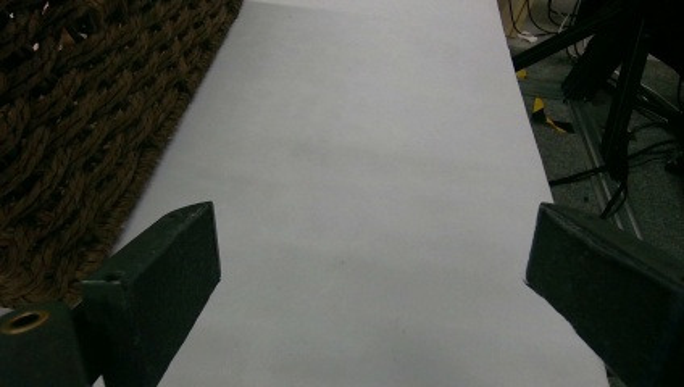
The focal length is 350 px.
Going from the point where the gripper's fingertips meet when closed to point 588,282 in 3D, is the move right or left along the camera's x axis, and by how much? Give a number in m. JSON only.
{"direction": "right", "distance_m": 0.042}

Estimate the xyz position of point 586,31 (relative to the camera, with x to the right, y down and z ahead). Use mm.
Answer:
(683, -451, 969)

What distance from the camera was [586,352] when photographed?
14.3 cm

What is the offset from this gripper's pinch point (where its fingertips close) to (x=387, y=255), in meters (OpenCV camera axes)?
(0.013, 0.023, 0.052)

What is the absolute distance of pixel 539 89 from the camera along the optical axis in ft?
4.255

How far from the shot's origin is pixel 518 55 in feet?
3.436

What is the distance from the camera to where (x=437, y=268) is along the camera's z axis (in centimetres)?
16.1

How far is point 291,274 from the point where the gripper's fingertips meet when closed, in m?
0.062

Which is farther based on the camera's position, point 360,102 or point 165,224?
point 360,102

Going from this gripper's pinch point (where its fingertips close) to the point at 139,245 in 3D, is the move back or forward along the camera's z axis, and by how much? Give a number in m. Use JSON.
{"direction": "back", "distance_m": 0.043}

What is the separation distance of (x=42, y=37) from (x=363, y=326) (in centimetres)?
15.5

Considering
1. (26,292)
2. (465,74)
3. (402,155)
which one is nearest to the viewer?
(26,292)

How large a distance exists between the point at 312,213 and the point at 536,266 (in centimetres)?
11.0

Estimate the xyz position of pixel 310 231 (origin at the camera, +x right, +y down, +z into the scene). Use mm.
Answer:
(-15, 18, 169)

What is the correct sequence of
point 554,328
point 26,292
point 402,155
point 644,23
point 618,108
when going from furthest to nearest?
1. point 618,108
2. point 644,23
3. point 402,155
4. point 554,328
5. point 26,292

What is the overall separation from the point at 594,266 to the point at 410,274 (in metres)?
0.094

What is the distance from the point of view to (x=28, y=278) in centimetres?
11.8

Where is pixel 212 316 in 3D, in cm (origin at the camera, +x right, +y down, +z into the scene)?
(-5.3, 5.1, 14.4)

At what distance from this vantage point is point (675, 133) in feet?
3.814

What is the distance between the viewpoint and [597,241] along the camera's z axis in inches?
2.75

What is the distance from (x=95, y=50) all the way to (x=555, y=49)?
1.205m

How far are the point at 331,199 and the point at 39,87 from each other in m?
0.122

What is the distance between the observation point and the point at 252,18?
0.279 metres

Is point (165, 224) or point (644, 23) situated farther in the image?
point (644, 23)

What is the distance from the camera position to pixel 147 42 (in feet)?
0.556

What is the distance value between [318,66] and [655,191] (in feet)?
4.193

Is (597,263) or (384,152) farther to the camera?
(384,152)
